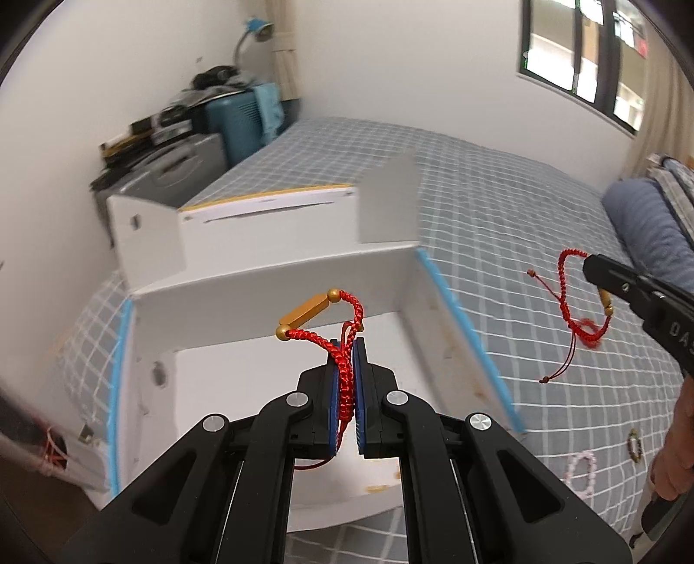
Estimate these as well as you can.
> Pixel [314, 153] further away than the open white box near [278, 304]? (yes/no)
yes
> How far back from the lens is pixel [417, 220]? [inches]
Close to 11.3 in.
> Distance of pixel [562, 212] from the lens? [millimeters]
It's about 684 mm away.
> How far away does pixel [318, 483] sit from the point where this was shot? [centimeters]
That's 21.8 cm.
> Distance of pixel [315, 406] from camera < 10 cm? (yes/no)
yes
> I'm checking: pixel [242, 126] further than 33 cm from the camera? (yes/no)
yes
